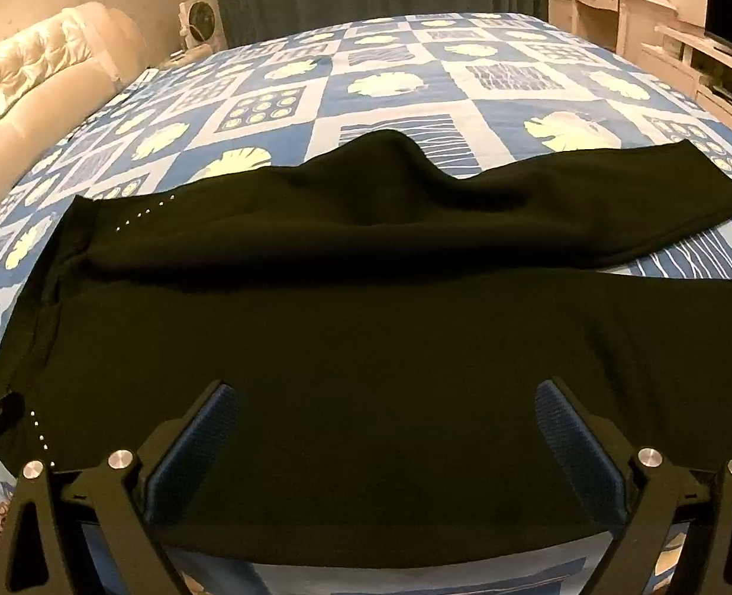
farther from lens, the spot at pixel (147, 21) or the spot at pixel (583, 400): the spot at pixel (147, 21)
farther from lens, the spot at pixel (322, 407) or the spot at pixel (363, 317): the spot at pixel (363, 317)
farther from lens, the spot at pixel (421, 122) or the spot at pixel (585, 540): the spot at pixel (421, 122)
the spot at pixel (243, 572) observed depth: 14 cm
